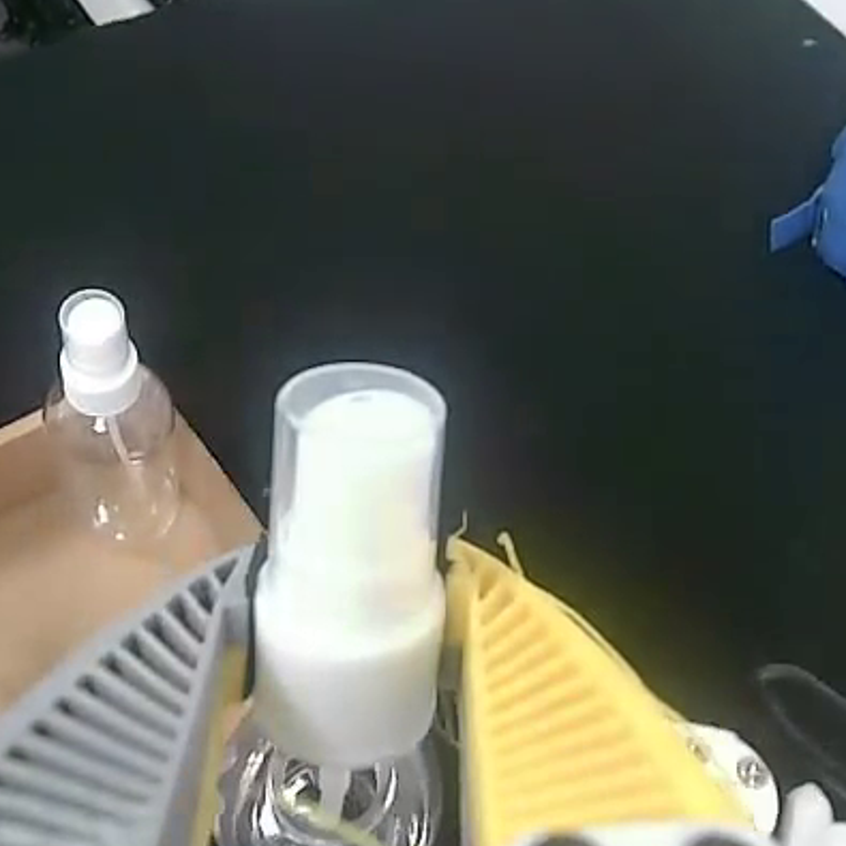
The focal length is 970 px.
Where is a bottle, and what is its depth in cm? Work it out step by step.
Pixel: (108, 412)
Edge pixels: (51, 436), (170, 400)
Apparent size = √((170 − 51)² + (436 − 400)²) = 124 px
Real size ≈ 4.3 cm
Depth = focal length × real size ÷ apparent size = 970 × 4.3 ÷ 124 = 33.6 cm
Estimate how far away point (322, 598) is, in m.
0.116
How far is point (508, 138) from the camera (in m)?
0.537
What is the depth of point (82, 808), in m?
0.083
